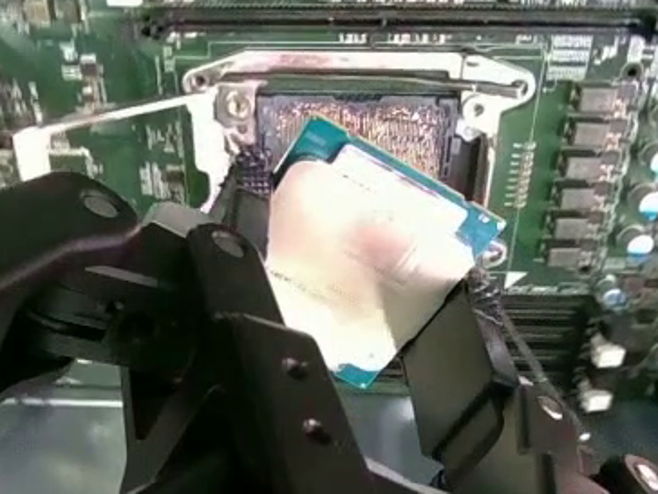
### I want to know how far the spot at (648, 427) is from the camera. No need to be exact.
26 cm.

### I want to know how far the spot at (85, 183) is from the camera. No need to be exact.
11 cm.

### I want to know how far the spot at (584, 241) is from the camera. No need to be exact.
24 cm.

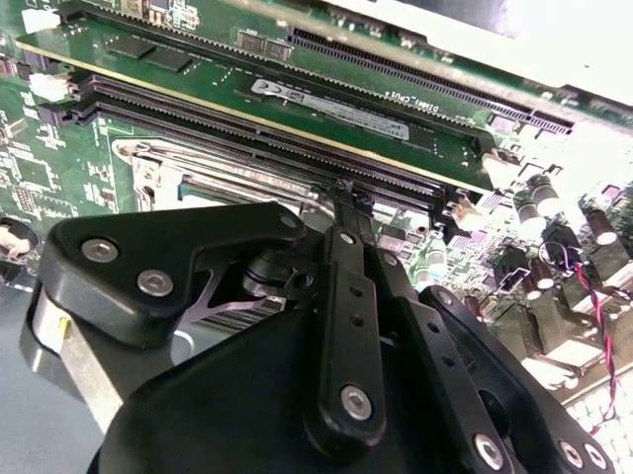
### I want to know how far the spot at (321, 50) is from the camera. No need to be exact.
11 cm.

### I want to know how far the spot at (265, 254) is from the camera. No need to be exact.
10 cm.

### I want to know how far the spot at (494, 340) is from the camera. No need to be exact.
11 cm.

